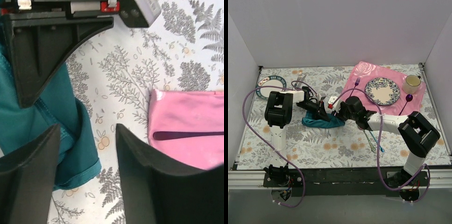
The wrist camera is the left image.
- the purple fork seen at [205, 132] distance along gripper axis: 7 centimetres
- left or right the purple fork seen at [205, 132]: Right
